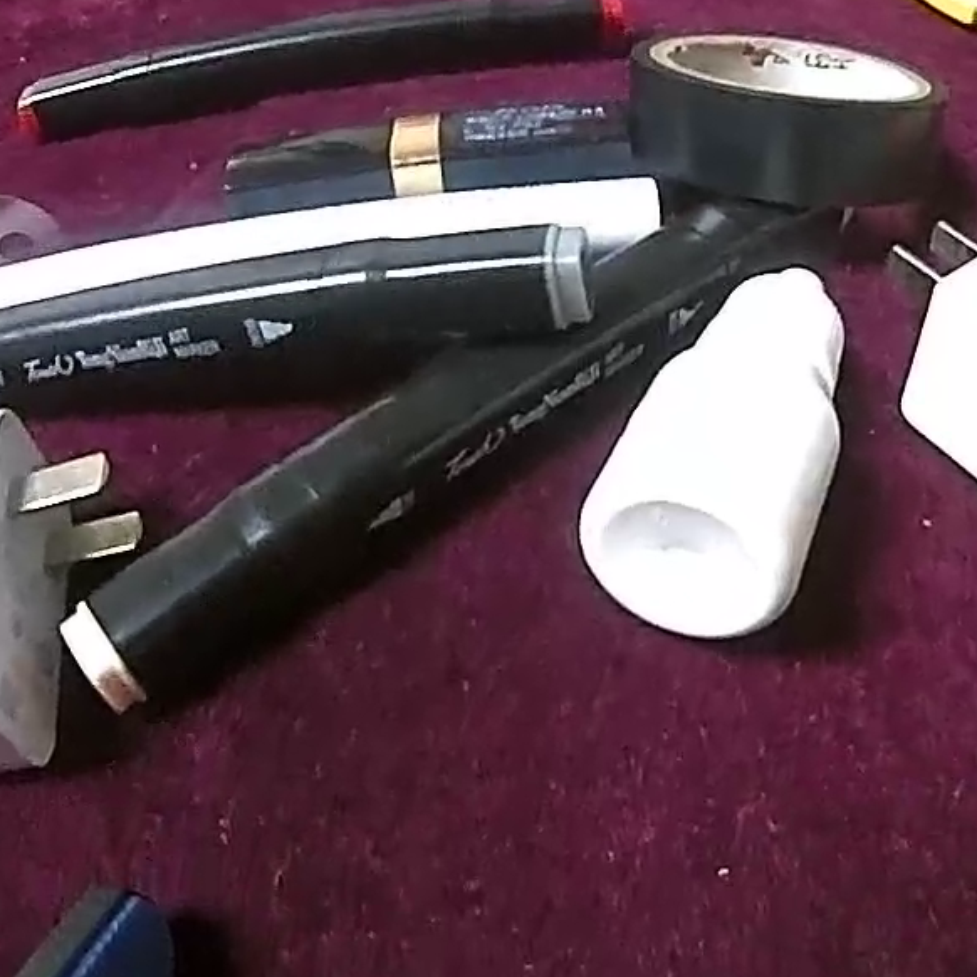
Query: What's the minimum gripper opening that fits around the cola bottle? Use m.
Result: I can't find the cola bottle in this picture.
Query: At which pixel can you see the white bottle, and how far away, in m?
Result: (726, 484), 0.12 m
